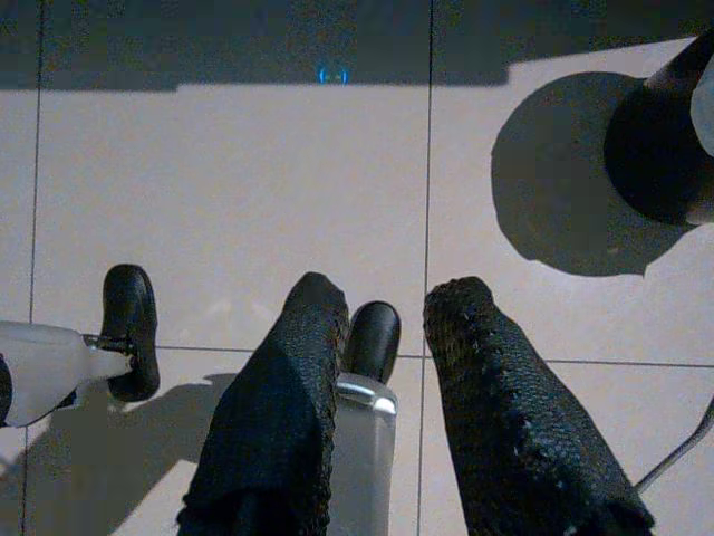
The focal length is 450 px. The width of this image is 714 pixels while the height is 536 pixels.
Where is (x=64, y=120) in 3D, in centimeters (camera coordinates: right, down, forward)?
(-42.9, -20.7, 65.1)

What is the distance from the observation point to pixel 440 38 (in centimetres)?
62.9

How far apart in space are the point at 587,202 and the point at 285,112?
443mm

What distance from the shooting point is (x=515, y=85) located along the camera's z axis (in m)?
0.618

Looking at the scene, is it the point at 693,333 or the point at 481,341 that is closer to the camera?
the point at 481,341

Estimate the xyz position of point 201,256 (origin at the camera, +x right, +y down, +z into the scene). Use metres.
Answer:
(-0.221, -0.007, 0.635)

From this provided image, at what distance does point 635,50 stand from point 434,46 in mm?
275

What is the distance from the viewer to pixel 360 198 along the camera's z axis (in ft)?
2.057

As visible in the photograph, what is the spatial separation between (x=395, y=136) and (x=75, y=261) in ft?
1.620

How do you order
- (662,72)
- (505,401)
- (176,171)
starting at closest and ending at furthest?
(505,401), (662,72), (176,171)

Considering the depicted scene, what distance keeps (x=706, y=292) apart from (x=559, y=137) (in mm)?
292

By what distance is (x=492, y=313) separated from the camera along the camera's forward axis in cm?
7.9

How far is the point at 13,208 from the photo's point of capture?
0.653 metres

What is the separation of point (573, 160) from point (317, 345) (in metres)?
0.648

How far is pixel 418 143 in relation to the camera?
624 mm

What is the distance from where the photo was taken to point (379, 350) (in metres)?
0.594

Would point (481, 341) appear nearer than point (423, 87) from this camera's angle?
Yes

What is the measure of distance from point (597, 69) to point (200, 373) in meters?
0.697

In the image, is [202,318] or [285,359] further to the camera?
[202,318]

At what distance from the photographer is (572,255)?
61.6 cm

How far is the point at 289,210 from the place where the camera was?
0.632 meters

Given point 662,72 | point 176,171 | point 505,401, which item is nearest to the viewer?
point 505,401

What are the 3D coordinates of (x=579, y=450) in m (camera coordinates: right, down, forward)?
(0.028, 0.024, 0.056)
